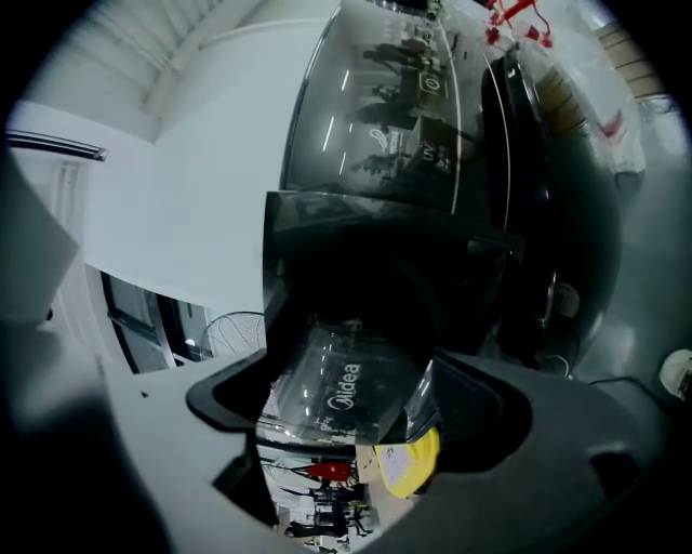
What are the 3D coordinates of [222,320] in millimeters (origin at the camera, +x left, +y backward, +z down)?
(545, -594, 207)

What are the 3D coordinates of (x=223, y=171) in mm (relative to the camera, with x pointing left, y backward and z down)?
(719, -718, -590)

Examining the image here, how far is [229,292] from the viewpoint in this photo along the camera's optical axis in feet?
2.85

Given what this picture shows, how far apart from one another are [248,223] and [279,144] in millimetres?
480

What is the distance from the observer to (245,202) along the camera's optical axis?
77.9cm

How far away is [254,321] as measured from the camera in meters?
0.61

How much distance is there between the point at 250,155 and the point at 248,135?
0.14 metres

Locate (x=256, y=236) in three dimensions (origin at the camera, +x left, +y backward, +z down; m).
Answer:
(0.502, -0.826, -0.205)

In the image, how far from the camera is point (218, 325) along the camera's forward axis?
2.024 feet

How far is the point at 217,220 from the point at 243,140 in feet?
1.63

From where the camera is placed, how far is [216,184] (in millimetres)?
728

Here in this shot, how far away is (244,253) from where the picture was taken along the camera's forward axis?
836 millimetres

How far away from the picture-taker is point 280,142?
731 millimetres

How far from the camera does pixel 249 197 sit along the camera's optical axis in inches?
30.52

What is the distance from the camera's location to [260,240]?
833 mm

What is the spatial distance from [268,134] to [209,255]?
2.595 ft

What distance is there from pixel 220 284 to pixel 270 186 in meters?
0.65
